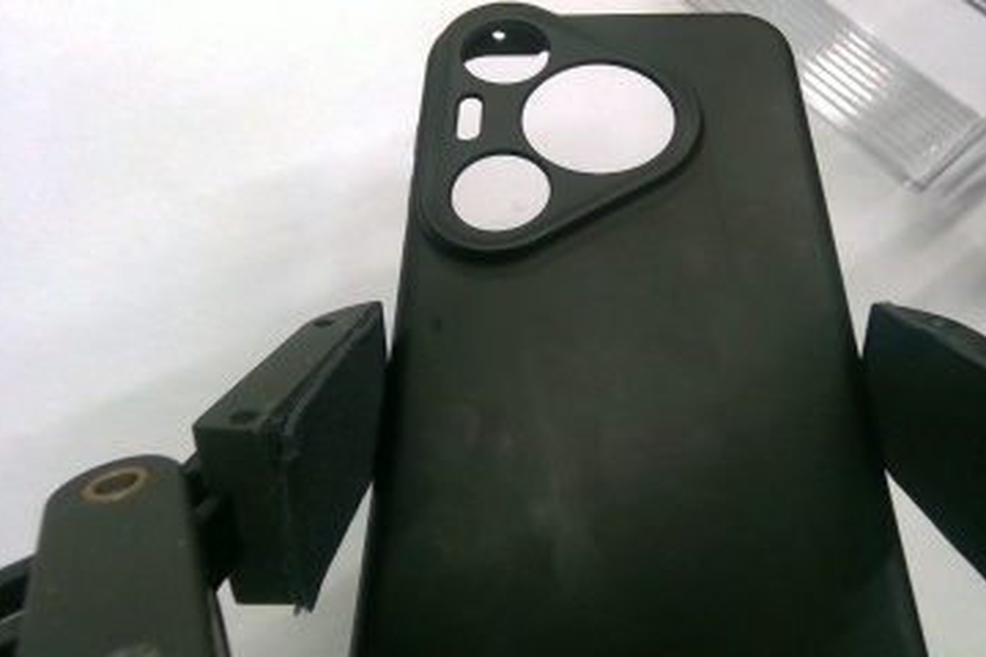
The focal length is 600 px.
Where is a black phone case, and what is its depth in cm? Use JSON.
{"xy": [631, 507], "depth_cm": 8.2}
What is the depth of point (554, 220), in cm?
9.8
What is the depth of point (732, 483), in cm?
8.3
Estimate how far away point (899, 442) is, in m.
0.086
